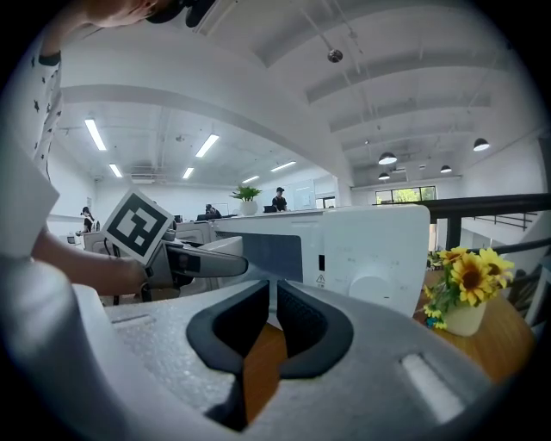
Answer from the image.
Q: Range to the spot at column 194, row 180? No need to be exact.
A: 4.8 m.
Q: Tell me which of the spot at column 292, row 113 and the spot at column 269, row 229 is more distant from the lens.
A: The spot at column 292, row 113.
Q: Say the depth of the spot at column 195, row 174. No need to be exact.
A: 4.7 m.
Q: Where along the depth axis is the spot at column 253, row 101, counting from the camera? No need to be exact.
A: 1.4 m.
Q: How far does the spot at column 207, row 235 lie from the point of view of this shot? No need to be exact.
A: 0.4 m.
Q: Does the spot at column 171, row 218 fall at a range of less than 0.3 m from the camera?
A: Yes.
